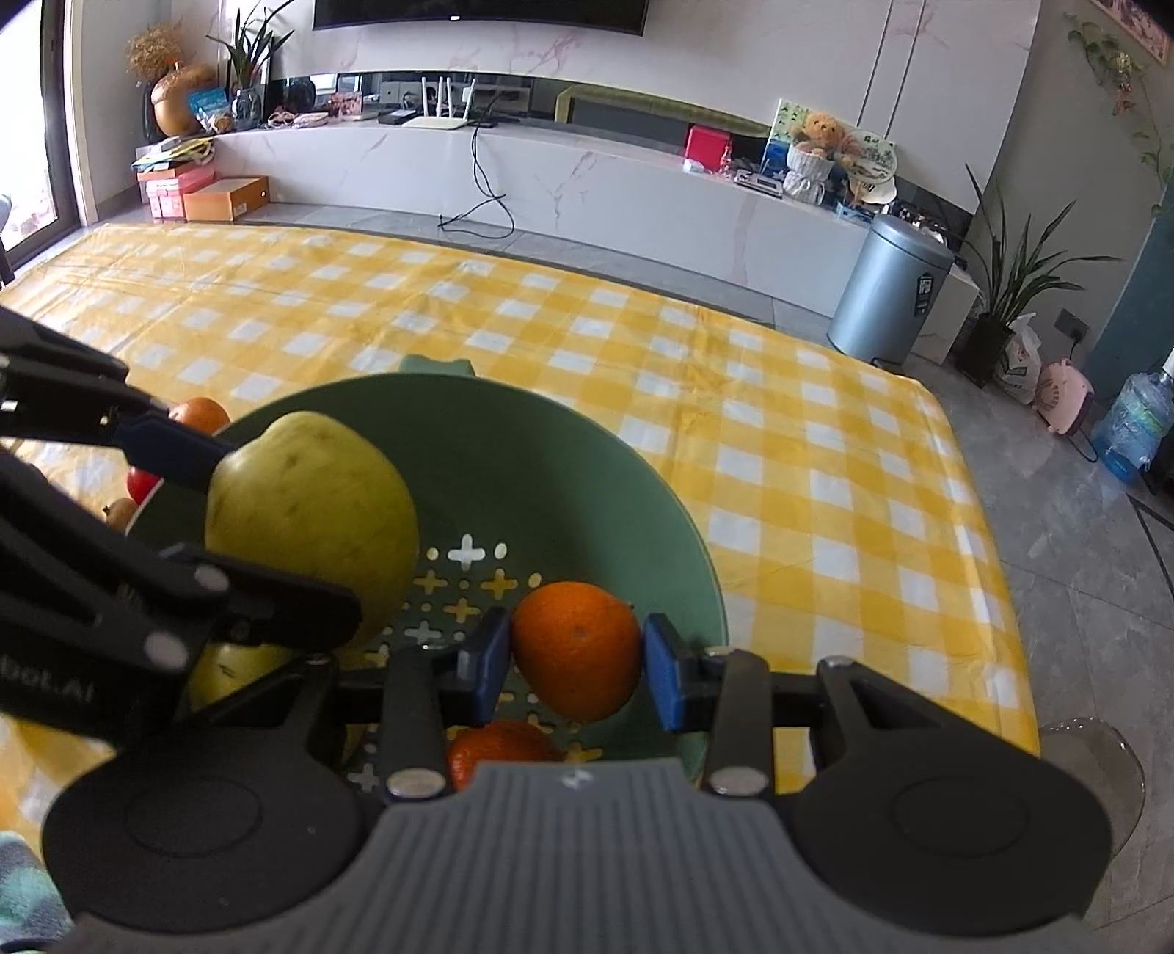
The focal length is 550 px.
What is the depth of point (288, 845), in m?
0.042
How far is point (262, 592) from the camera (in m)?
0.100
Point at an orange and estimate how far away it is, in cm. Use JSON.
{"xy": [577, 641], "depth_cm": 13.2}
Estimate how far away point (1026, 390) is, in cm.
143.1
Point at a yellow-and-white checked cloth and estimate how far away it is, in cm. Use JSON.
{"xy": [821, 475], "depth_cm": 33.5}
